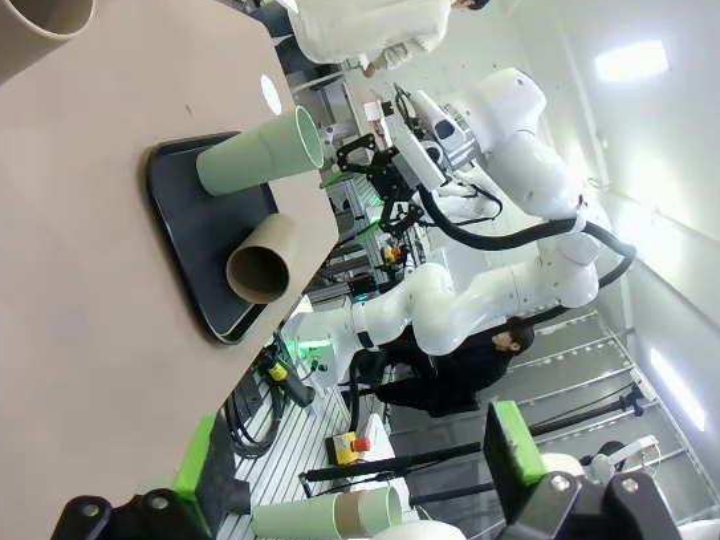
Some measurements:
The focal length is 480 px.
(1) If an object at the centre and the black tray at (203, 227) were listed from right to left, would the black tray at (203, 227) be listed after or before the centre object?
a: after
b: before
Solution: a
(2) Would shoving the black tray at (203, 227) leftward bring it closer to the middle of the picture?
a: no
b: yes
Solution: a
